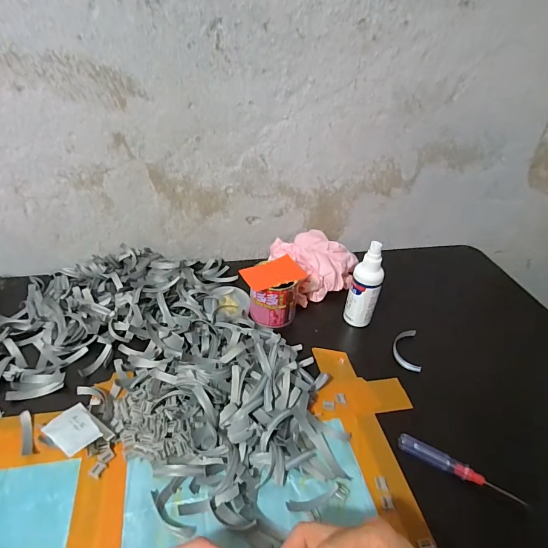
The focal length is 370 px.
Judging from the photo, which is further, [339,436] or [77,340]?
[77,340]

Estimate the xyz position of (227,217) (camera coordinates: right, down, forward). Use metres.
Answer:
(-0.074, -0.090, 0.587)

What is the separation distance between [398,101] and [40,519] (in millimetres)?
633

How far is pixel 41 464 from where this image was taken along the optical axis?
0.351 metres

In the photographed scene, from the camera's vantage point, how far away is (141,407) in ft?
1.279

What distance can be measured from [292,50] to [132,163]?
0.258m

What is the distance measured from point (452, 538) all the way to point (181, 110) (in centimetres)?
80.5

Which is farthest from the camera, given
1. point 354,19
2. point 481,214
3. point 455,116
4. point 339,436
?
point 481,214

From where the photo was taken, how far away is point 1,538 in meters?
0.305

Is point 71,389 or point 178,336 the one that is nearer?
point 71,389

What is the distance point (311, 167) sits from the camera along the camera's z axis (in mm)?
570

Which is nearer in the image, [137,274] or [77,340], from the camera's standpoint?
[77,340]

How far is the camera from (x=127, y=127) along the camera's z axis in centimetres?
48.2

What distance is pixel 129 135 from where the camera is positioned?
0.487 metres

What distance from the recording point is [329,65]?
49.0cm

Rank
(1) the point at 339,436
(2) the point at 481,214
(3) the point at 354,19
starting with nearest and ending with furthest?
(1) the point at 339,436, (3) the point at 354,19, (2) the point at 481,214

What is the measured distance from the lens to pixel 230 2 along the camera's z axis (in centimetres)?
42.6

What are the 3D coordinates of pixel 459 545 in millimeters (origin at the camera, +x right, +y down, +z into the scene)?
(312, 457, 622)

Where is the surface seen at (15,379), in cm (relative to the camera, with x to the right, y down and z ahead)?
(-29.4, 12.0, 42.1)

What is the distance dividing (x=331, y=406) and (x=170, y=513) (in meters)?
0.191

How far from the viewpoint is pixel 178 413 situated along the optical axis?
38.7 cm

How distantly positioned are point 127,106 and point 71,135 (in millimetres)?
82

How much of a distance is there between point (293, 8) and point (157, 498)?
542 millimetres
